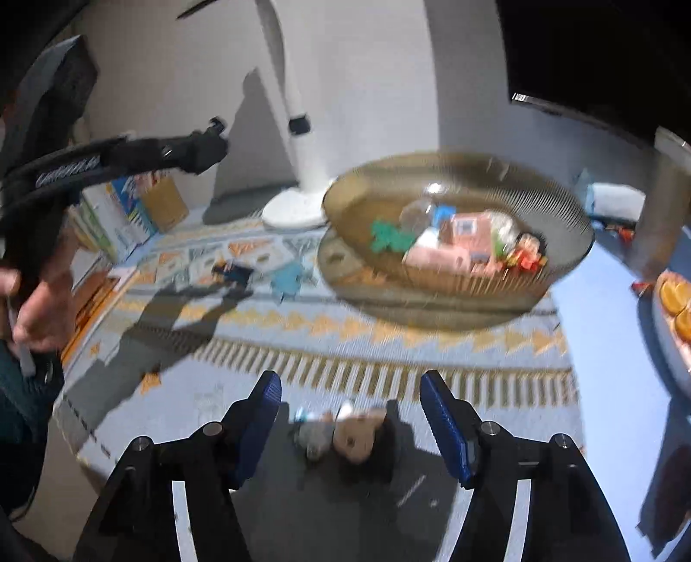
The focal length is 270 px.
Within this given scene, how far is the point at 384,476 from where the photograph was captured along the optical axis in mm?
137

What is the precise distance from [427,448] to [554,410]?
97 millimetres

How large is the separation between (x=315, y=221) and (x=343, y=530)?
1.106ft

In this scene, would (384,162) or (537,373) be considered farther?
(384,162)

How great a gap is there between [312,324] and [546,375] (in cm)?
20.0

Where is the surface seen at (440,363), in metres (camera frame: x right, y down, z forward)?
(0.068, 0.042, 0.184)

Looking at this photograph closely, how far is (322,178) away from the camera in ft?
1.30

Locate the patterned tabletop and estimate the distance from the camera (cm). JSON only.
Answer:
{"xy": [388, 341], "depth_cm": 20.6}

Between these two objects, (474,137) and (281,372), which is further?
(474,137)

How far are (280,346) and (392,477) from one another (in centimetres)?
14.0

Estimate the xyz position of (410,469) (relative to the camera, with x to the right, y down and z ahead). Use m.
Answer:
(0.037, 0.099, 0.137)

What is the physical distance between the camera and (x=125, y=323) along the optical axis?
300mm

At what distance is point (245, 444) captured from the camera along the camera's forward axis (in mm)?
73

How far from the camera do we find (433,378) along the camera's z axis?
0.11 m

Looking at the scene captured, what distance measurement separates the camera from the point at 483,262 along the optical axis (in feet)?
0.69

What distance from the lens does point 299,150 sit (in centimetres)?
35.2

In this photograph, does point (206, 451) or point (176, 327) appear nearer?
point (206, 451)

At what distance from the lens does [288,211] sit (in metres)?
0.37
